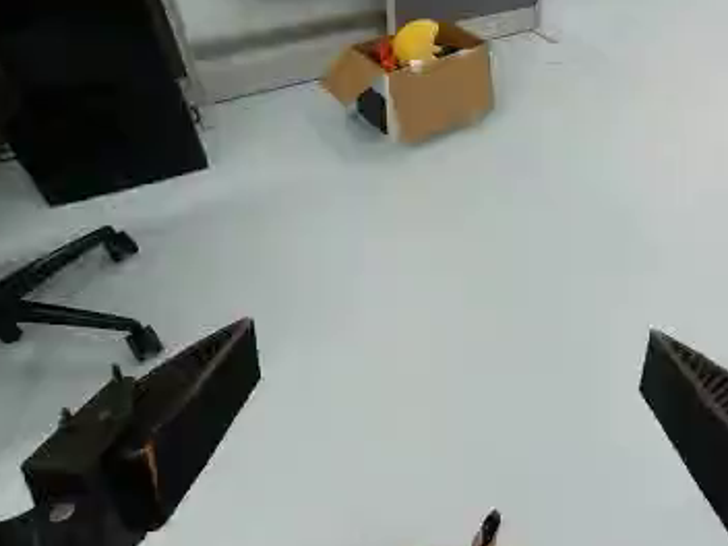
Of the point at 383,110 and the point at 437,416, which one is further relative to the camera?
the point at 383,110

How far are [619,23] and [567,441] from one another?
8.058 feet

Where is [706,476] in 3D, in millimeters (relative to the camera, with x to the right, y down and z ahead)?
(95, 58, 129)

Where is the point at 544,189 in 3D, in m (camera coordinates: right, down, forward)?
(0.586, -0.275, 1.529)

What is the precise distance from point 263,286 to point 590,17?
2391mm

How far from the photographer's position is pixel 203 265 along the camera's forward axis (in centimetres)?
145.8

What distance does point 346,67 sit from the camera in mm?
1680

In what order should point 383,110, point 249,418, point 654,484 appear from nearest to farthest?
point 654,484 → point 249,418 → point 383,110

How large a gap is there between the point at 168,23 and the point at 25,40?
575 mm

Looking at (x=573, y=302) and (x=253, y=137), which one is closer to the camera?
(x=573, y=302)

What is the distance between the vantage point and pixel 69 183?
65.55 inches

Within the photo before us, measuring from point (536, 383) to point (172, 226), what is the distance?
114.6 cm

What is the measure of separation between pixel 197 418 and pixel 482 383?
3.327ft

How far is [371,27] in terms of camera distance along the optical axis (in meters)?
2.11

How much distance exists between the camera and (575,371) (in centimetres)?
108.4

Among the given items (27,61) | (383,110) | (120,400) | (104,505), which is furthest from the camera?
(383,110)

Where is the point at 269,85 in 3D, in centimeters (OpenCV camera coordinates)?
(-39.7, -80.6, 214.5)

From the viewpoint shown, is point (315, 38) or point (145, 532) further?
point (315, 38)

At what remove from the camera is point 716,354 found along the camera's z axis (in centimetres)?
105.3

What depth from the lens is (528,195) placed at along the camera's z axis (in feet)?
4.98

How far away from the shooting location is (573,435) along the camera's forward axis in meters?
0.99

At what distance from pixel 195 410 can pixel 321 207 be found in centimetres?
145.2

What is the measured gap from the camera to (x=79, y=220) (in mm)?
1662
